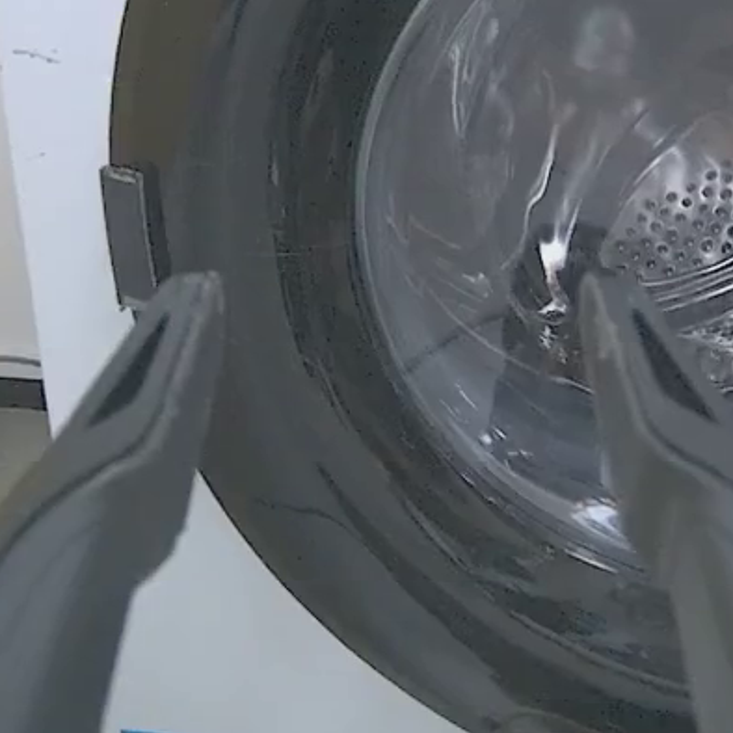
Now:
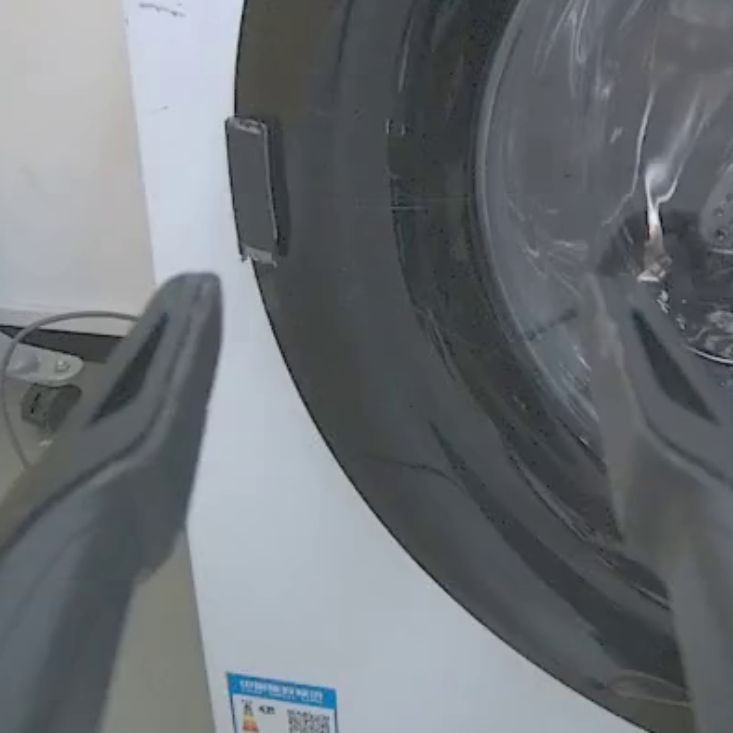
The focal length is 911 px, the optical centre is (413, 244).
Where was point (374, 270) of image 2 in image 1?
[257, 315]
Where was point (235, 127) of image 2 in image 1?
[110, 176]
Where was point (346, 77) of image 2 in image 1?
[223, 123]
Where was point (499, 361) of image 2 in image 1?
[386, 403]
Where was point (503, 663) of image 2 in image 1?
[401, 706]
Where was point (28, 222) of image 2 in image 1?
out of view
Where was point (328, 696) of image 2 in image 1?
out of view
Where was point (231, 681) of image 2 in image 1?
out of view
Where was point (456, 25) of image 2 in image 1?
[334, 72]
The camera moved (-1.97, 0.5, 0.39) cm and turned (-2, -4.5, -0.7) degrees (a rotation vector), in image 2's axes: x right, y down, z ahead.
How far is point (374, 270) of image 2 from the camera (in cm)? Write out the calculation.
Same point in image 1: (257, 315)
Lens distortion: small
Corrected for the turn = (257, 315) rotated by (2, 4.5, 0.7) degrees = (329, 281)
Disparity in x = 329 − 374 = -45 px
Pixels from centre = 329 − 413 = -84 px
Depth = (focal length × move right − pixels from centre × move ahead) ÷ disparity = (911 × (-1.97) − (-84) × 0.39) ÷ (-45) = (-1794.67 − (-32.76)) ÷ (-45) = -1761.91 ÷ (-45) = 39.2 cm
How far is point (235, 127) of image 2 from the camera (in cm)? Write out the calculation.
Same point in image 1: (110, 176)
Lens distortion: small
Corrected for the turn = (110, 176) rotated by (2, 4.5, 0.7) degrees = (188, 143)
Disparity in x = 188 − 235 = -47 px
Pixels from centre = 188 − 413 = -225 px
Depth = (focal length × move right − pixels from centre × move ahead) ÷ disparity = (911 × (-1.97) − (-225) × 0.39) ÷ (-47) = (-1794.67 − (-87.75)) ÷ (-47) = -1706.92 ÷ (-47) = 36.3 cm
